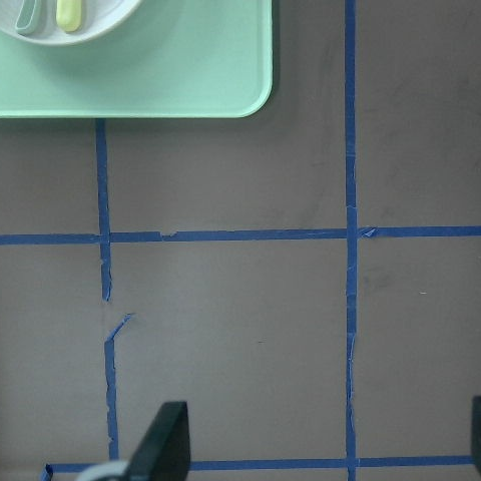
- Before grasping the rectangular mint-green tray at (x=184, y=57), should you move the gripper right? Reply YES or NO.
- NO
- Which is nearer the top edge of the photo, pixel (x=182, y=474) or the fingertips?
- the fingertips
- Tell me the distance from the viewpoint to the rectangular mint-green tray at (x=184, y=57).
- about 17.4 inches
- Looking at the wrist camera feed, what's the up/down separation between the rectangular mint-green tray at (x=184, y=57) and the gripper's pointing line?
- up by 8.0 inches
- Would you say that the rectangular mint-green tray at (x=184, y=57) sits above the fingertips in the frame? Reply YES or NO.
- YES
